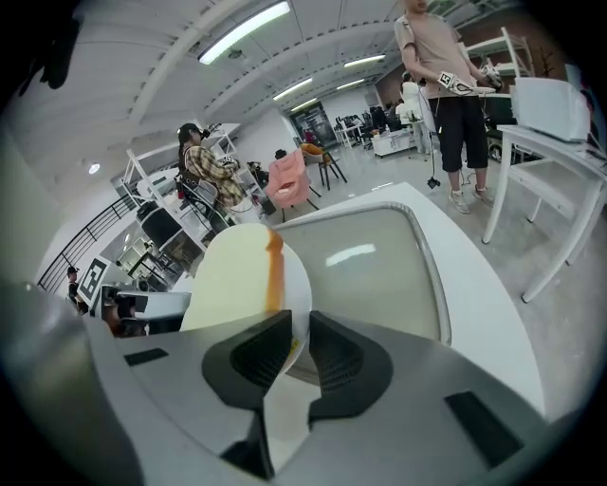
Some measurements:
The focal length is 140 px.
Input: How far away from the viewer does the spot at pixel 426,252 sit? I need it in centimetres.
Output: 13.5 cm from the camera.
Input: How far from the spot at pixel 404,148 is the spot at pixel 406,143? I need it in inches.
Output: That's roughly 4.4 in.
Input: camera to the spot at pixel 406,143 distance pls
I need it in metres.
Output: 2.308 m, roughly.
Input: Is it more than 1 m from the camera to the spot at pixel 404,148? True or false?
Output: True
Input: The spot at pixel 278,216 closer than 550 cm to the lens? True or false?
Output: True
